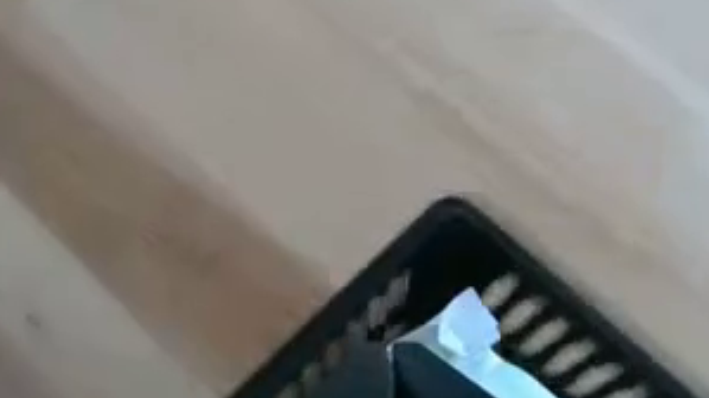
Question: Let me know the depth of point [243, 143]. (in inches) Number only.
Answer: 8.8

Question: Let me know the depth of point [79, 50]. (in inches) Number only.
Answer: 9.1

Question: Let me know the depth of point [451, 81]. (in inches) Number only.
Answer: 9.7

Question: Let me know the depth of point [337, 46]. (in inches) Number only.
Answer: 9.7

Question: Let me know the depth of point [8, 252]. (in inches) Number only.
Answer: 7.8

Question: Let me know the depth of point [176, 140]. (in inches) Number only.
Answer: 8.7

